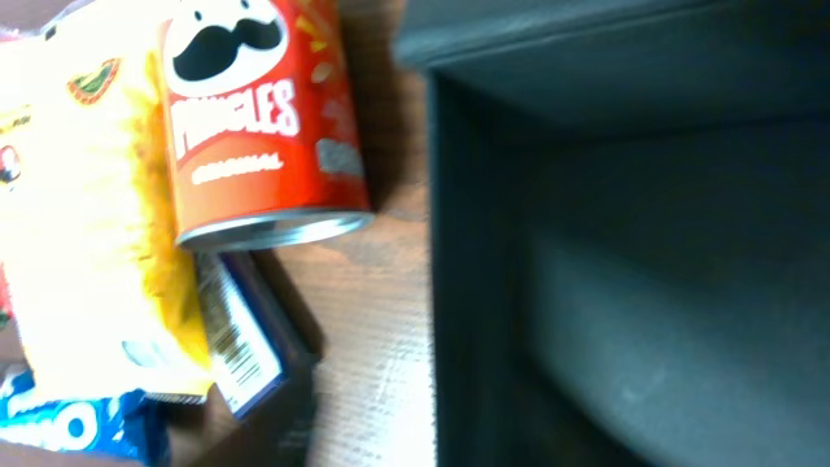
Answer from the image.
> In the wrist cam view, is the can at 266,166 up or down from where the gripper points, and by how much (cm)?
Roughly 3.7 centimetres up.
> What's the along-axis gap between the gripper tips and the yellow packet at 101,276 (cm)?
About 6.7 centimetres, forward only.
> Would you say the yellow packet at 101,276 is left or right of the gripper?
It's left for the yellow packet at 101,276.
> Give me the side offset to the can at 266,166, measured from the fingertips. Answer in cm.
About 4.2 centimetres to the left, I think.
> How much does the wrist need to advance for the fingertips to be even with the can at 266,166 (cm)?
Around 4.7 centimetres forward.
